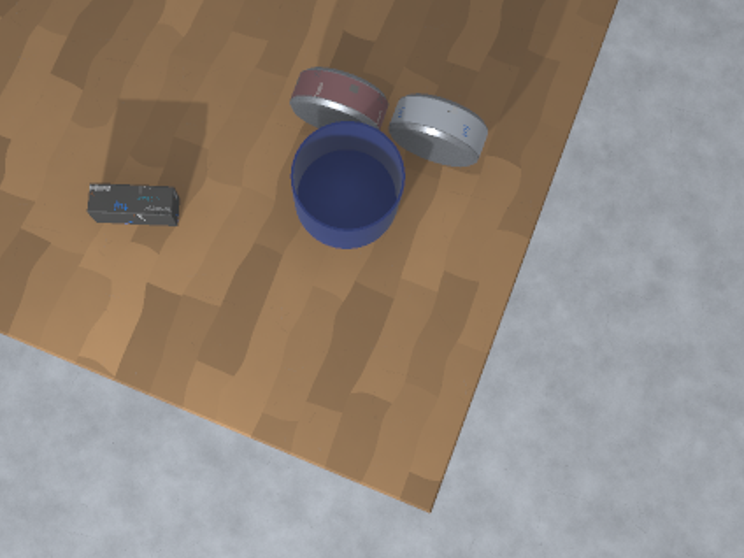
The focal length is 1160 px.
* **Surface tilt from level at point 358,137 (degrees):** 89
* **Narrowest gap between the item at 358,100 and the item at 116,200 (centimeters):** 12.7
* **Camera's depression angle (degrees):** 80
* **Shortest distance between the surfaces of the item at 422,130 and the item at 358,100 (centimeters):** 0.7
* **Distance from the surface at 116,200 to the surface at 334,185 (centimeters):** 19.8
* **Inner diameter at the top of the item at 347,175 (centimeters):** 9.3
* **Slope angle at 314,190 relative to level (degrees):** 0
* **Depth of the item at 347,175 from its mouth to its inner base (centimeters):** 7.8
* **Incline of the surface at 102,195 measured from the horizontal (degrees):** 0
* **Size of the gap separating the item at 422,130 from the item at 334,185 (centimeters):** 1.4
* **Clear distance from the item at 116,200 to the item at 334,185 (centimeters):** 10.5
